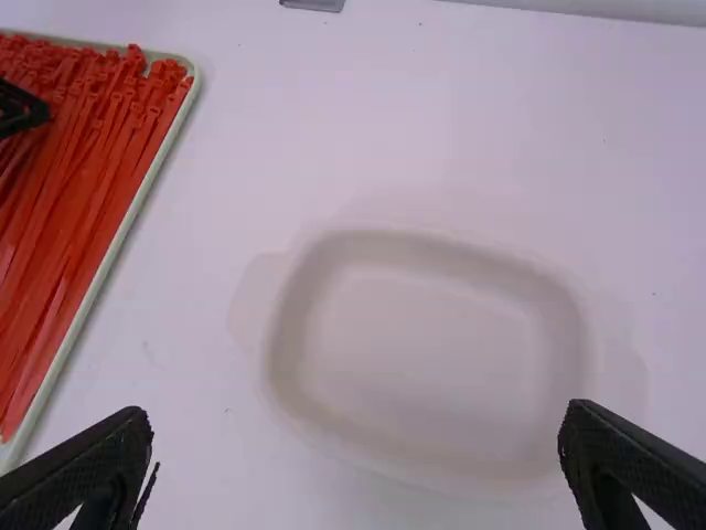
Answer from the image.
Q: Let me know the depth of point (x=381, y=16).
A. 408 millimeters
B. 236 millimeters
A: A.
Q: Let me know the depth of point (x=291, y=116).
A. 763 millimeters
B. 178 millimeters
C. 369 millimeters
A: C.
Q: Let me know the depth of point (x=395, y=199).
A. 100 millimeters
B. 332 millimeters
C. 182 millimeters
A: B.
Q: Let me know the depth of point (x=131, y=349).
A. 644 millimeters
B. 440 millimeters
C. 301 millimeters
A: C.
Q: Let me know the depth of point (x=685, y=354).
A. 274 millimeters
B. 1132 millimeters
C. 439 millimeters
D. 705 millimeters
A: A.
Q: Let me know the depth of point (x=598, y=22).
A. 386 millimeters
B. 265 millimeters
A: A.
